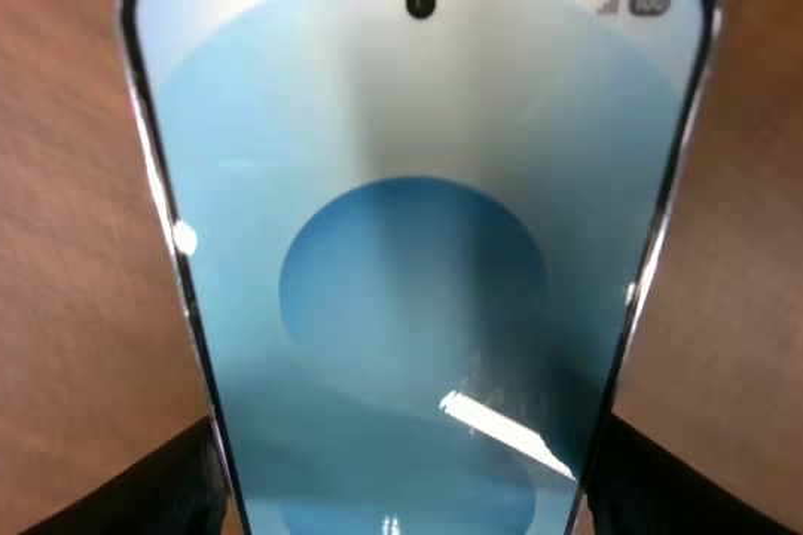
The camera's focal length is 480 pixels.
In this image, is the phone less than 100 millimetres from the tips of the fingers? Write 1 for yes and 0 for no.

1

